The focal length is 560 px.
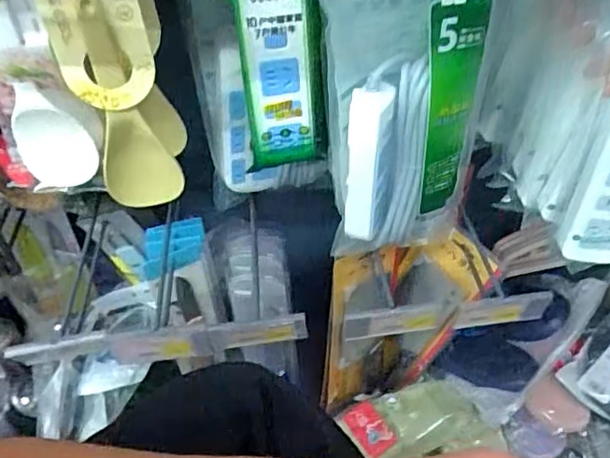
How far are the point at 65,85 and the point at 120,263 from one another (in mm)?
395

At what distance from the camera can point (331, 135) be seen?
1.795 feet

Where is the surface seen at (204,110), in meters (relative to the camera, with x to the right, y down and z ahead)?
(-0.107, -0.126, 0.603)

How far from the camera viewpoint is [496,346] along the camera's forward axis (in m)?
0.83

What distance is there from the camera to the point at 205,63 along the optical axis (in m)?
0.57

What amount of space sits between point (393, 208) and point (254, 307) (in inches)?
9.58

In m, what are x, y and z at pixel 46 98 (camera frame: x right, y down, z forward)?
(-0.218, -0.110, 0.487)

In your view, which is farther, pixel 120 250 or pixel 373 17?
pixel 120 250

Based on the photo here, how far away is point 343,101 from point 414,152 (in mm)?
84

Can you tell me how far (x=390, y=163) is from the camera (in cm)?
54.5

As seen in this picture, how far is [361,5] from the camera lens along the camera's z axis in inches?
17.65

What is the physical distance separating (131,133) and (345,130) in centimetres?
19.3

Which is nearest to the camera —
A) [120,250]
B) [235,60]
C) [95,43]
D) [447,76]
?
[95,43]

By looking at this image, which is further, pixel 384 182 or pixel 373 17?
pixel 384 182

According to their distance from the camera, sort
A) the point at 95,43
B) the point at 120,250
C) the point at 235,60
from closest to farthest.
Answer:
the point at 95,43
the point at 235,60
the point at 120,250

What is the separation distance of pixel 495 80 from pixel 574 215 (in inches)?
7.37

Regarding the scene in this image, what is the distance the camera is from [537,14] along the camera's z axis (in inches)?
21.04

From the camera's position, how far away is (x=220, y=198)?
2.298 ft

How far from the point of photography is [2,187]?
63.7 centimetres

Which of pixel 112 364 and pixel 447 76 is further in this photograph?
pixel 112 364

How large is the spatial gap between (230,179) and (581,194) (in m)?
0.38

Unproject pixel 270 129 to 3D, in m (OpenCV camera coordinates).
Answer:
(-0.032, -0.094, 0.533)

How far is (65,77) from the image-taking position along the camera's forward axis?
45.6 cm
